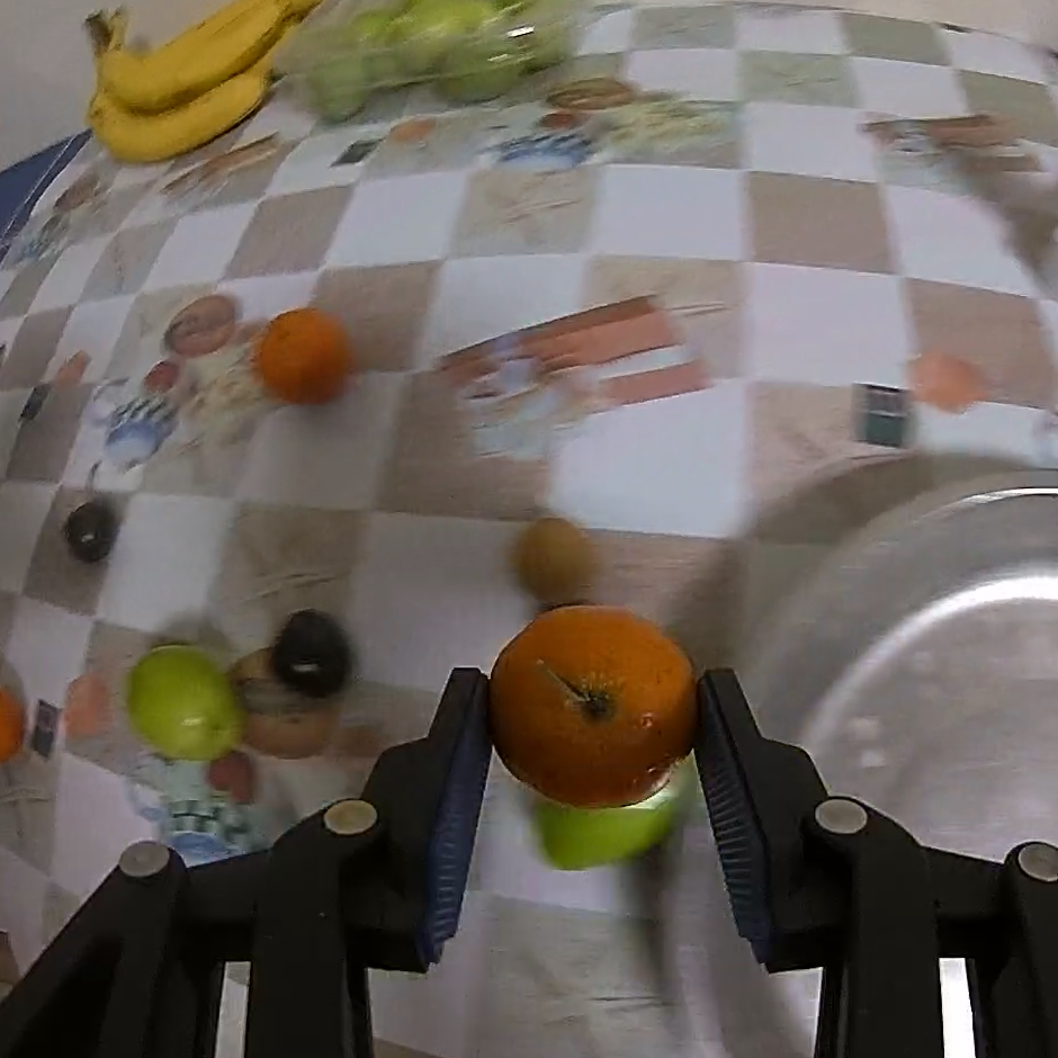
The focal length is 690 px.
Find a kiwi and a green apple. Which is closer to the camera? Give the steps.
Kiwi: pixel (553, 557), depth ≈ 21.0 cm
Green apple: pixel (601, 827), depth ≈ 16.5 cm
Compare the depths: 16.5 < 21.0
Closer: green apple
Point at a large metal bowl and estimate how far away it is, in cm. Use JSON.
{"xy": [1040, 729], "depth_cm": 18.1}
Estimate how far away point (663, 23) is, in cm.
36.0
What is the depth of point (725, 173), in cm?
29.2
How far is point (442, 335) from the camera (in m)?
0.28
